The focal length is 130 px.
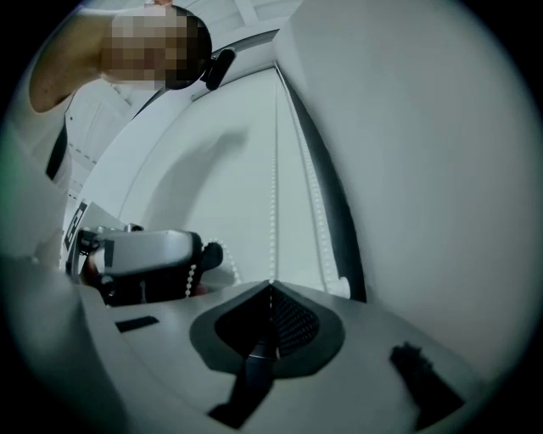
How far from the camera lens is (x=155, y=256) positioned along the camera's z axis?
0.066 meters

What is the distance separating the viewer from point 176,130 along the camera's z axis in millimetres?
491

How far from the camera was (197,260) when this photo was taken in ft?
0.255

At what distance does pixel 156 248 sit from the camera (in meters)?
0.067

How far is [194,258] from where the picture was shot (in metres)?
0.076
